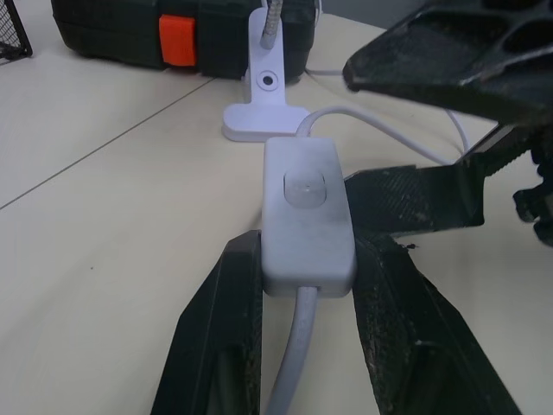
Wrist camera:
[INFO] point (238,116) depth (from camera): 27.1 cm
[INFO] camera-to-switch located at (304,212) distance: 9.4 cm
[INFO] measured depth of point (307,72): 39.1 cm
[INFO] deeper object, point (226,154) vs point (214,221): Point (226,154)
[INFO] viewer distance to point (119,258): 18.3 cm
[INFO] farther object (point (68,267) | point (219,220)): Point (219,220)
